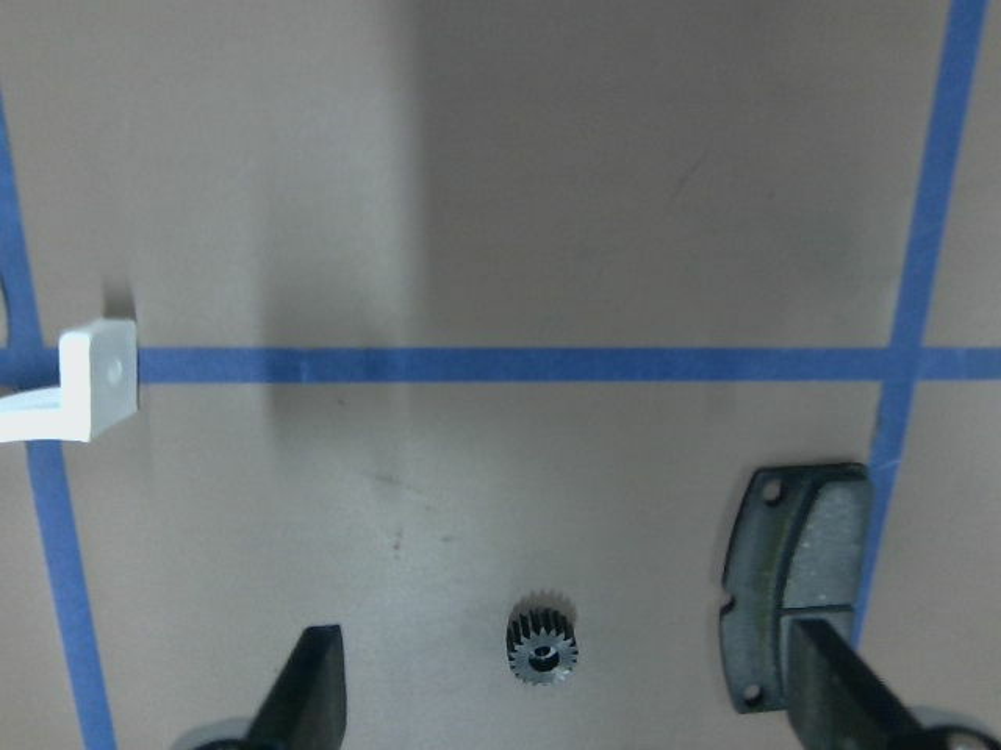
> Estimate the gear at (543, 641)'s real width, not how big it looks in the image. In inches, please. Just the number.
0.8
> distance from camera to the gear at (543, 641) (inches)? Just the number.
8.6
